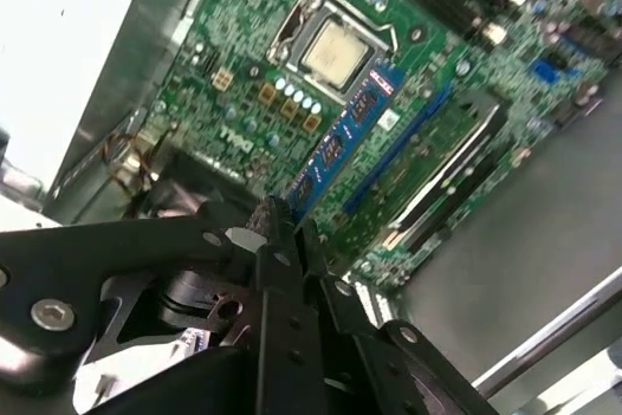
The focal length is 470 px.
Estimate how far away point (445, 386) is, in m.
0.108
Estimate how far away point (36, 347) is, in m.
0.068
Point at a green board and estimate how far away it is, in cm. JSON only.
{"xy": [241, 53], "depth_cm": 30.8}
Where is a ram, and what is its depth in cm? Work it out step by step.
Location: (347, 130)
Edges: (294, 210), (393, 66)
Size in pixels = sqrt((393 - 294)^2 + (210 - 66)^2) = 175 px
Real size: about 5.5 cm
Distance from the camera = focal length * real size / size in pixels = 470 * 5.5 / 175 = 14.8 cm
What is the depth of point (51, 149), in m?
0.202
